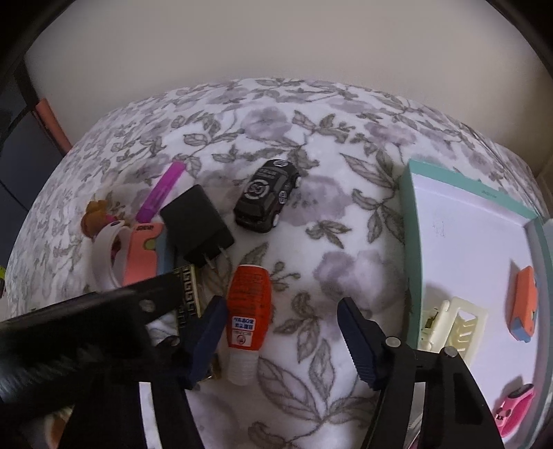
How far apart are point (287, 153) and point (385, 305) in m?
0.165

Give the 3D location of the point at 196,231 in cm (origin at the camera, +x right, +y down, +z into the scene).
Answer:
(-5.7, -0.8, 13.7)

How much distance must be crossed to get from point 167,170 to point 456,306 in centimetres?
28.2

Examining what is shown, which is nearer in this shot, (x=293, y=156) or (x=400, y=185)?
(x=400, y=185)

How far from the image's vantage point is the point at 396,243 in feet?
0.483

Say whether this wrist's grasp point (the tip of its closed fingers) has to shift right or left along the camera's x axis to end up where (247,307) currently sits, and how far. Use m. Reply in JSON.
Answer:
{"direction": "left", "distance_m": 0.020}

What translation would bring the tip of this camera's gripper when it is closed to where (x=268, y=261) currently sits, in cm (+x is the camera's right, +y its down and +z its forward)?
(-1.0, -2.3, 2.1)

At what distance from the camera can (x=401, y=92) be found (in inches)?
10.58

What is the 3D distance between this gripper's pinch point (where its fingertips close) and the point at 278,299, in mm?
8

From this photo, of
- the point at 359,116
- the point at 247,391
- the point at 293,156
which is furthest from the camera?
the point at 359,116

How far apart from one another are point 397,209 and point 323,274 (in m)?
0.089

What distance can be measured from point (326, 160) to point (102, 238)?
209 millimetres

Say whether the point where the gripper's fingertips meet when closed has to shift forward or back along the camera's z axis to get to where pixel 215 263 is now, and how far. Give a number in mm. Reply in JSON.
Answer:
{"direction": "forward", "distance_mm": 23}

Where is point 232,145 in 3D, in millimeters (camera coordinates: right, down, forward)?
(-54, -110, 216)

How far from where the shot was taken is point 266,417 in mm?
100

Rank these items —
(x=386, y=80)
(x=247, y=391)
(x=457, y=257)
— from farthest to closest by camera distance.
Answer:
(x=386, y=80), (x=457, y=257), (x=247, y=391)

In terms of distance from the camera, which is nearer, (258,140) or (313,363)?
(313,363)

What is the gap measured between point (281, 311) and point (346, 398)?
0.240ft

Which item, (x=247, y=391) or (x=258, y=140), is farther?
(x=258, y=140)

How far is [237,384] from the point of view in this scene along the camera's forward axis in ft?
0.342

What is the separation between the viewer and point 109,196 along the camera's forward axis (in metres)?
0.198

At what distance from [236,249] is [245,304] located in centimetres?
5.0

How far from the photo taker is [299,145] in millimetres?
205

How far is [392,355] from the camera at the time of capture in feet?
0.213

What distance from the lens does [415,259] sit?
11.7 cm

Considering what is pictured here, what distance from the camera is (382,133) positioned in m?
0.209

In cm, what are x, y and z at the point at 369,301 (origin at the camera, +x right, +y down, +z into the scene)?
(6.0, 3.9, 13.0)
